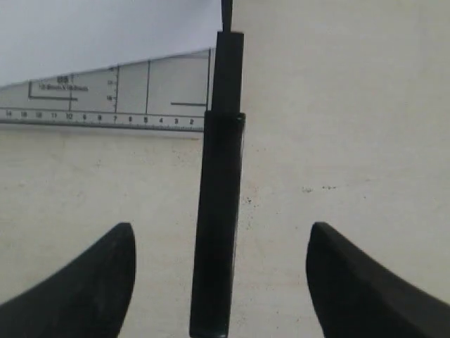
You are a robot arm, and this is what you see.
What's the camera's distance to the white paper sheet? It's roughly 22.8 cm from the lens.
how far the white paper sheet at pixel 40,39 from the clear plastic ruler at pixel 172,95 approx 9.4 cm
